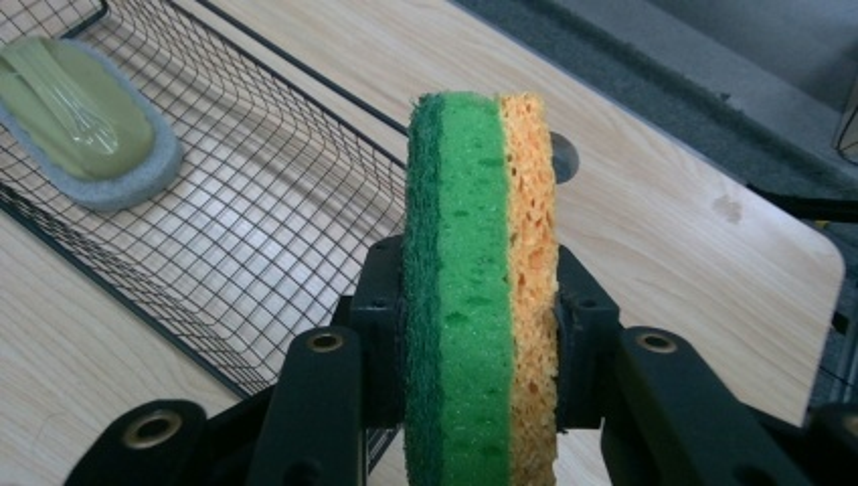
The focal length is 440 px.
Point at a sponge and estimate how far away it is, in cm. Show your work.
Position in the image: (480, 244)
Edge pixels: (405, 288), (555, 288)
Apparent size = 555 - 405 = 150 px
Actual size: about 2.6 cm
Distance from the camera = focal length * actual size / apparent size = 440 * 2.6 / 150 = 7.6 cm
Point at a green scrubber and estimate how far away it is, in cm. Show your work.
Position in the image: (456, 286)
Edge pixels: (405, 289), (508, 289)
Apparent size = 508 - 405 = 103 px
Actual size: about 1.8 cm
Distance from the camera = focal length * actual size / apparent size = 440 * 1.8 / 103 = 7.7 cm
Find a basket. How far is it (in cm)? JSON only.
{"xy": [227, 260], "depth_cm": 29.3}
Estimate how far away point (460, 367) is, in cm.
7.2
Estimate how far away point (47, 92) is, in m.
0.267
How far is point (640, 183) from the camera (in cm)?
35.6
